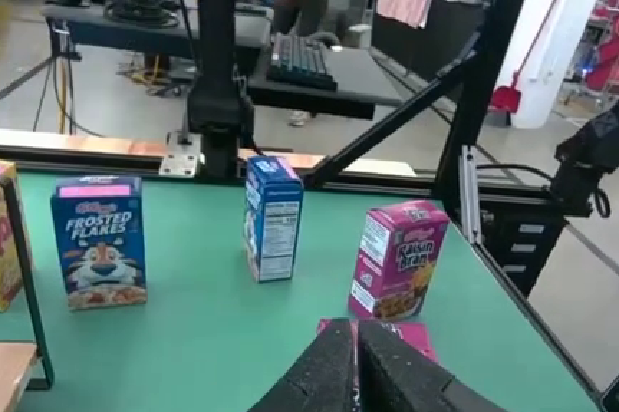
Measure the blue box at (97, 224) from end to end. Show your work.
Physical span ≈ 12.6 cm
Opposite edges: (94, 175), (103, 306)
Apparent span = √((103 - 94)² + (306 - 175)²) = 131 px
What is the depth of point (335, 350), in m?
0.09
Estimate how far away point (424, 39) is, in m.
4.94
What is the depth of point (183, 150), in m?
0.74
